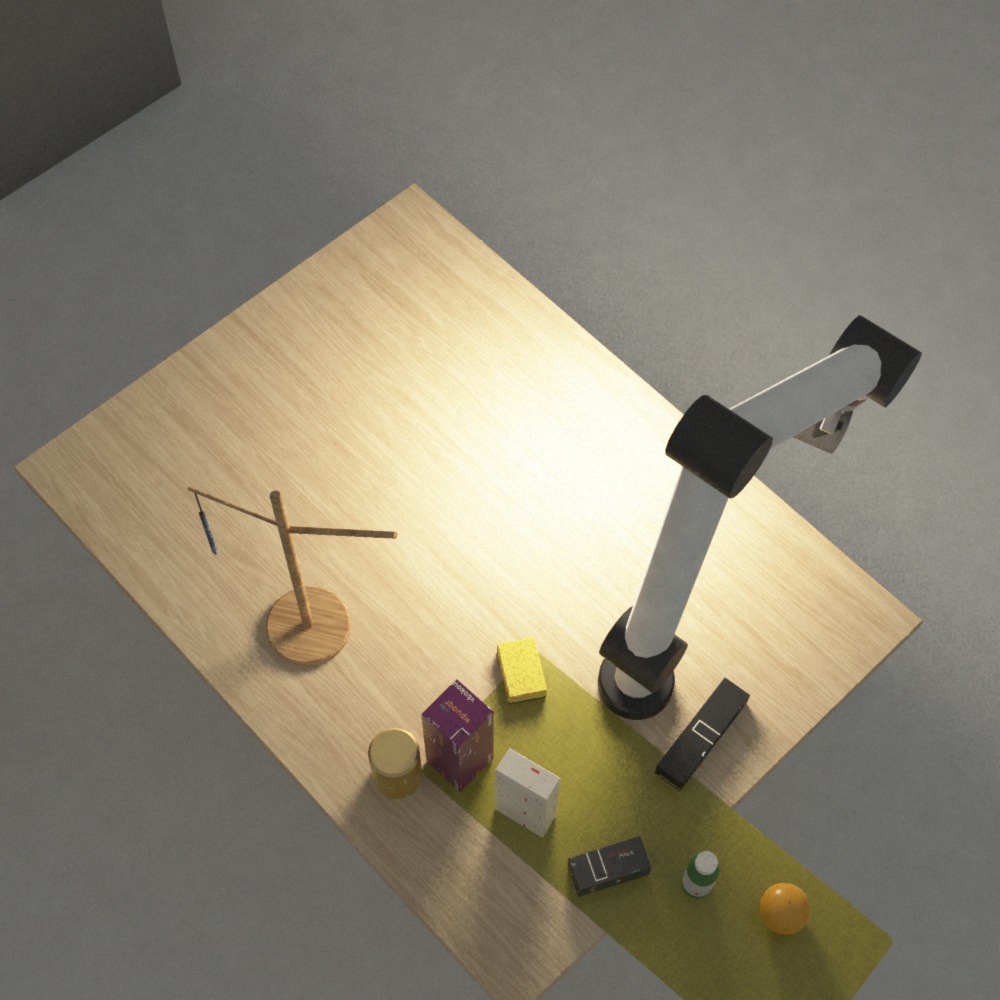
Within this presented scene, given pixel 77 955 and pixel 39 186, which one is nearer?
pixel 77 955

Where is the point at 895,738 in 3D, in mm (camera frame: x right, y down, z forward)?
(771, 465, 2991)

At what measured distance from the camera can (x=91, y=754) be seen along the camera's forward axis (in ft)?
9.721

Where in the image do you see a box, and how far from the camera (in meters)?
(458,735), 2.113 meters

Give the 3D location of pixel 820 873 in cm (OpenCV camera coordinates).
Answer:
(59.8, 69.7, 286.3)

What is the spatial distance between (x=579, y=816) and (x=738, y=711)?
0.289 meters

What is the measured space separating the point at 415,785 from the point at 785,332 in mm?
1622

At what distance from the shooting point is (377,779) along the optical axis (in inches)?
87.43

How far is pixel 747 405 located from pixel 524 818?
2.372 ft

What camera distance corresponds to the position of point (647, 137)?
371.6 centimetres

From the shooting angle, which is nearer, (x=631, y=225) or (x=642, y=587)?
(x=642, y=587)

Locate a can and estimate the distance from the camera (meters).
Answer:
(395, 763), 2.188 meters

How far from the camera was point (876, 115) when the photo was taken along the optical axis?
3755 millimetres

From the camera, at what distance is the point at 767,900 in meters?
2.156

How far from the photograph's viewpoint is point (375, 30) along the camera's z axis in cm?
387.8

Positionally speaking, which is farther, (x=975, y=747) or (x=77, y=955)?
(x=975, y=747)

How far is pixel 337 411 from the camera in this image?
2.598m

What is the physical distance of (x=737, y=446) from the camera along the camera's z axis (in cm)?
180.4

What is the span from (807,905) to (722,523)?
638 millimetres
